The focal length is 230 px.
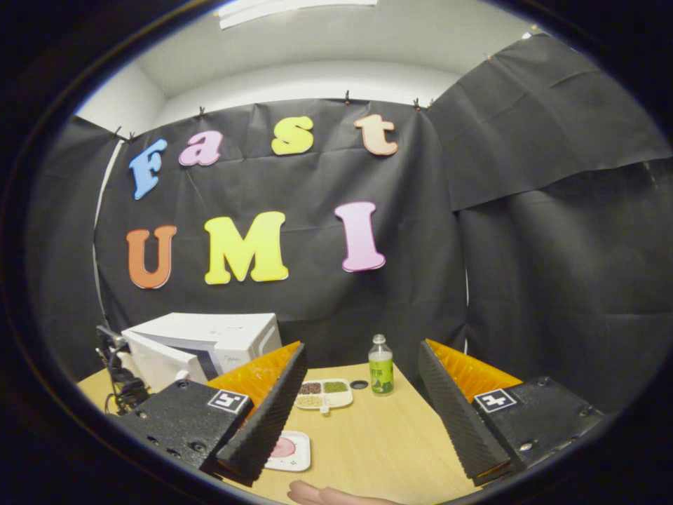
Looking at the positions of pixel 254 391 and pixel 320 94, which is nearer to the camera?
pixel 254 391

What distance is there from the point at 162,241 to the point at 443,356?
104.5cm

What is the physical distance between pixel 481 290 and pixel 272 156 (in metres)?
1.062

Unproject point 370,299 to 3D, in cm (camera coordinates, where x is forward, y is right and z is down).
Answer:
(83.8, 12.9, 20.3)

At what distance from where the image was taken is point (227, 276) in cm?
79.3

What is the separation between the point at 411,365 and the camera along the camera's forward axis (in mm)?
819

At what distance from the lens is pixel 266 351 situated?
49.6 cm

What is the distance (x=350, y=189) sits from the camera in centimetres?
87.4

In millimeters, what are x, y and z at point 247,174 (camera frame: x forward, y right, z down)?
(839, -379, -370)

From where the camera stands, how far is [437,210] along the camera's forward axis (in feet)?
2.864

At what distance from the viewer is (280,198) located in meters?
0.850

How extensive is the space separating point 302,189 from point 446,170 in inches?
25.62

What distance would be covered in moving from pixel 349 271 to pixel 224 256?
48.9 cm

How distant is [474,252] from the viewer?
0.772 metres

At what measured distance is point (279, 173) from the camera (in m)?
0.852

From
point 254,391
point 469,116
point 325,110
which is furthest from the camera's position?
point 325,110

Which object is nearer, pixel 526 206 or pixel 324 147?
pixel 526 206

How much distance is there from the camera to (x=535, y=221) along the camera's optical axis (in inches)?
18.47

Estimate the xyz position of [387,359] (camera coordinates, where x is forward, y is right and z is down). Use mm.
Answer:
(465, 116, 286)

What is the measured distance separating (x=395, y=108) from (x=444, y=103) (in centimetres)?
26.7

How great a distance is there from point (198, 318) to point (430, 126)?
136.8 cm

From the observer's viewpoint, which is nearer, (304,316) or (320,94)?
(304,316)

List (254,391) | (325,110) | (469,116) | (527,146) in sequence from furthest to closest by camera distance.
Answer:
1. (325,110)
2. (469,116)
3. (527,146)
4. (254,391)
